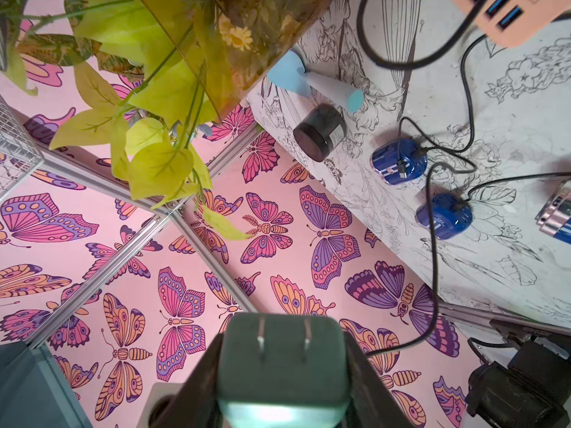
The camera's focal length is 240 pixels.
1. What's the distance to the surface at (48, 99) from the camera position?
Approximately 38.0 centimetres
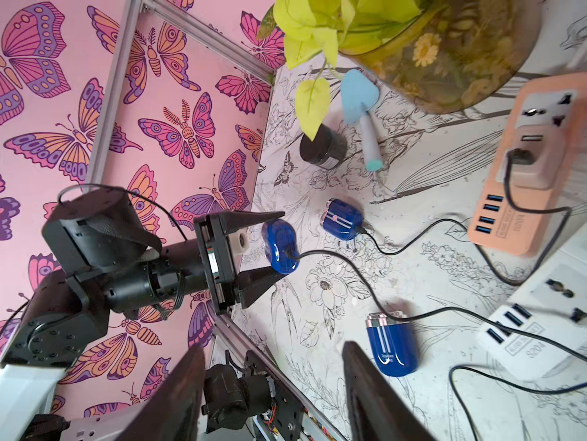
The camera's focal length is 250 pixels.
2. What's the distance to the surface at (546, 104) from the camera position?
Approximately 25.0 centimetres
